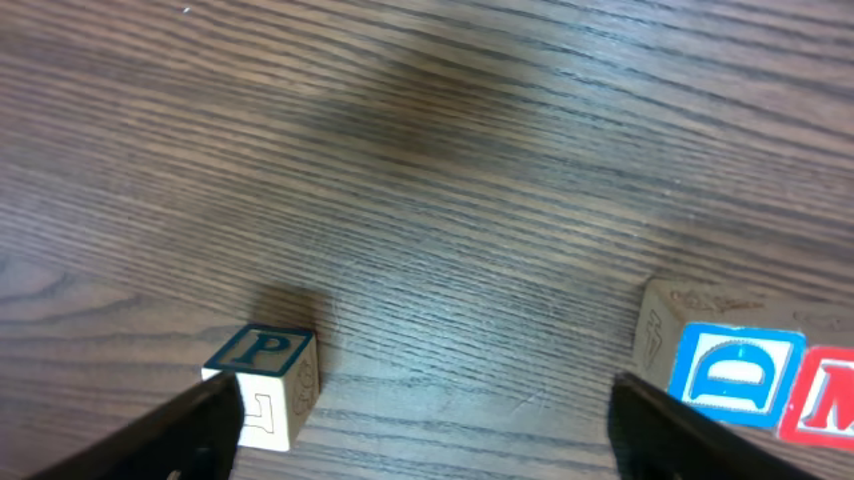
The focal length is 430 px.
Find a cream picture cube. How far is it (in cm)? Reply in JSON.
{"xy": [268, 354], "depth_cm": 15.2}
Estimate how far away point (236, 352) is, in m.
0.152
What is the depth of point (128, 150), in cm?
15.6
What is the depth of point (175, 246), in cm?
16.5
